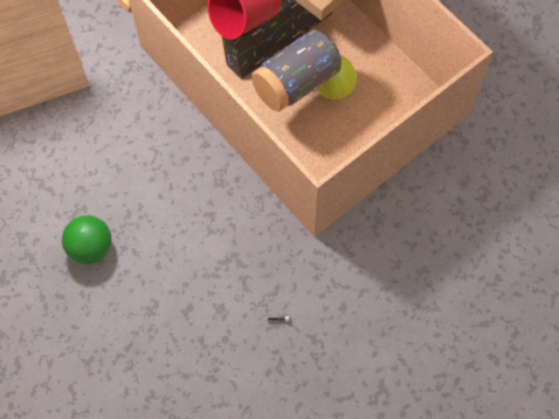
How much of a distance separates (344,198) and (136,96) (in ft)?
1.17

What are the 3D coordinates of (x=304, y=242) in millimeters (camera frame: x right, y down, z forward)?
(34, 45, 1362)

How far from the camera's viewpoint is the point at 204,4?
150.6 cm

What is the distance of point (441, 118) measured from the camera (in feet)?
4.43

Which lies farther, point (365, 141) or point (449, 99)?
point (365, 141)

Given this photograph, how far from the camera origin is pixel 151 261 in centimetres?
135.3

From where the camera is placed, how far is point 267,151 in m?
1.28

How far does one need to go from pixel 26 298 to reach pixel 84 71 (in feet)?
1.10

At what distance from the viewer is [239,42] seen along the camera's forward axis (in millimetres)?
1375

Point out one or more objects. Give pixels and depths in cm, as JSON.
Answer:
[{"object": "jar", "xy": [297, 70], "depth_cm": 131.1}]

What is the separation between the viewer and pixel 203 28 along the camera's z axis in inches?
58.71

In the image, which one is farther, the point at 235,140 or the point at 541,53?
the point at 541,53

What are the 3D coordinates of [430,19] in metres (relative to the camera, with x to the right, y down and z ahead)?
(0.206, -0.259, 1.347)

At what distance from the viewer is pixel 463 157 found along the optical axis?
141.0cm

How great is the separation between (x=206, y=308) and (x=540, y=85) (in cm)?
59.0

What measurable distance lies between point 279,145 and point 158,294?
0.28 m

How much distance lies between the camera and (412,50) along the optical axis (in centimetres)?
144.5

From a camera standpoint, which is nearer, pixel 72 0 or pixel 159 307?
pixel 159 307
